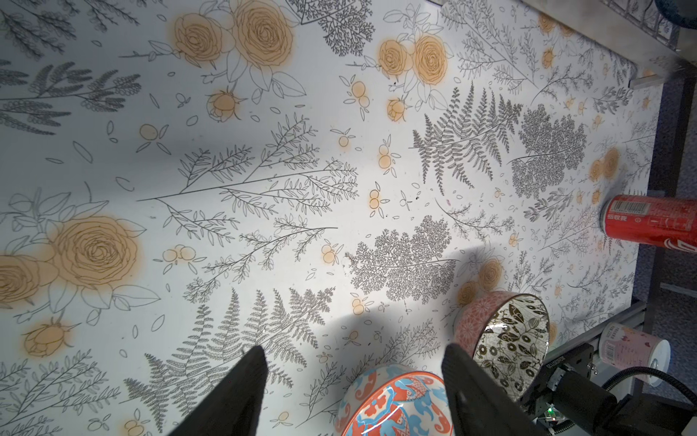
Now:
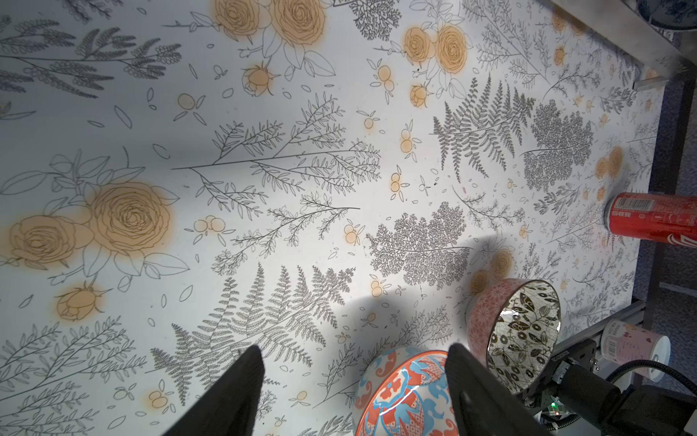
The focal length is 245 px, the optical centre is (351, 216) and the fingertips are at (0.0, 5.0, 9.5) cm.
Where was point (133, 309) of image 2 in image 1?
[103, 342]
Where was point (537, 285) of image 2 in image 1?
[525, 298]
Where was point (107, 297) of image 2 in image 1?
[76, 331]
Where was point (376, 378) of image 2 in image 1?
[355, 400]
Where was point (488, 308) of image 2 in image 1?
[473, 324]
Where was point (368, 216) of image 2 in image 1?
[346, 235]
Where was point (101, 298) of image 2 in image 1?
[69, 332]
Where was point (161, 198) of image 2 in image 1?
[127, 231]
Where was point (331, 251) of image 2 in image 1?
[309, 273]
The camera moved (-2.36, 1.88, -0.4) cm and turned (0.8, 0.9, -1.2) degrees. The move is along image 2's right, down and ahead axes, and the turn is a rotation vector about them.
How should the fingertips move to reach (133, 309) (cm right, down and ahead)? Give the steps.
Same point in image 1: (103, 342)
Lens distortion: small
With the camera's turn undone = (103, 342) rotated by (-0.8, -0.9, 1.2) degrees = (91, 343)
Disparity in x = 91 - 133 = -42 px
Pixels from centre = 91 - 351 = -260 px
Depth = (focal length * move right - pixels from centre * move ahead) / disparity = (245 * (-2.36) - (-260) * (-0.4)) / (-42) = (-578.2 - 104) / (-42) = -682.2 / (-42) = 16.2 cm
Right of the camera ~ -14.5 cm
Down from the camera ~ 5.7 cm
Offset = (right, down, depth) - fingertips = (-14.5, 5.7, 16.2) - (0.0, 5.0, 9.5) = (-14.5, 0.7, 6.7) cm
Between the fingers? no
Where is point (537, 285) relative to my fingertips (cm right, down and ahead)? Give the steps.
Same point in image 1: (525, 298)
Lens distortion: small
With the camera's turn undone = (525, 298) rotated by (-0.8, -0.9, 1.2) degrees = (518, 304)
Disparity in x = 518 - 537 = -19 px
Pixels from centre = 518 - 351 = 167 px
Depth = (focal length * move right - pixels from centre * move ahead) / disparity = (245 * (-2.36) - 167 * (-0.4)) / (-19) = (-578.2 - (-66.8)) / (-19) = -511.4 / (-19) = 26.9 cm
Right of the camera ~ 20.4 cm
Down from the camera ~ 7.1 cm
Offset = (right, down, depth) - fingertips = (20.4, 7.1, 26.9) - (0.0, 5.0, 9.5) = (20.4, 2.1, 17.4) cm
Between the fingers? no
